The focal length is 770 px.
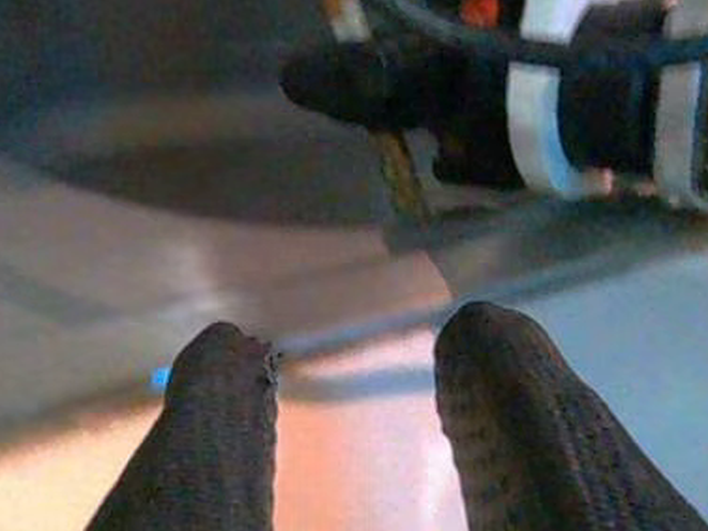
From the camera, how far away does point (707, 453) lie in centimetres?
14.9

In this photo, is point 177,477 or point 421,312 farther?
point 421,312

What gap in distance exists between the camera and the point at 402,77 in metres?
0.20

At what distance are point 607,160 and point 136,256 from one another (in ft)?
0.39

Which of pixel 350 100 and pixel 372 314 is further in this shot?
pixel 350 100

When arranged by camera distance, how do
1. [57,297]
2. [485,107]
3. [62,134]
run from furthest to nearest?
[62,134]
[485,107]
[57,297]

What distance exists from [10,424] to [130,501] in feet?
0.19

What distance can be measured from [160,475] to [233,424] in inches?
0.45

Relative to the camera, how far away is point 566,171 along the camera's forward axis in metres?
0.20

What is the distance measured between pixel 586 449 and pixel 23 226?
0.401ft

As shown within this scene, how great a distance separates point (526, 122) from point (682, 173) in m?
0.04

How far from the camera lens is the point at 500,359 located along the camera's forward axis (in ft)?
0.28

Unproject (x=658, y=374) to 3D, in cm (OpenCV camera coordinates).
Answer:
(6.2, 2.3, 16.2)

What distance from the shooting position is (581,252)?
18.3 centimetres

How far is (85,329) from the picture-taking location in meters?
0.13

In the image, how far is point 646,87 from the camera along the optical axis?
183mm

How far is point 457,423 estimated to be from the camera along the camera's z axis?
3.62 inches

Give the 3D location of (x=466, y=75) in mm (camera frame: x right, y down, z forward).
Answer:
(29, -49, 204)

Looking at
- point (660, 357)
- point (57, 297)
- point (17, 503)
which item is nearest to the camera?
point (17, 503)

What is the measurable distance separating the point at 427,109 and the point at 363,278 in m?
0.07

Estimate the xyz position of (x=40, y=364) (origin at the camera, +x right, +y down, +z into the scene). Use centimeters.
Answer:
(-5.3, 1.7, 12.2)

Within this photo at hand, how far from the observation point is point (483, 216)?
7.35 inches

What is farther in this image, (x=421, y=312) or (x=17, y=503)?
(x=421, y=312)
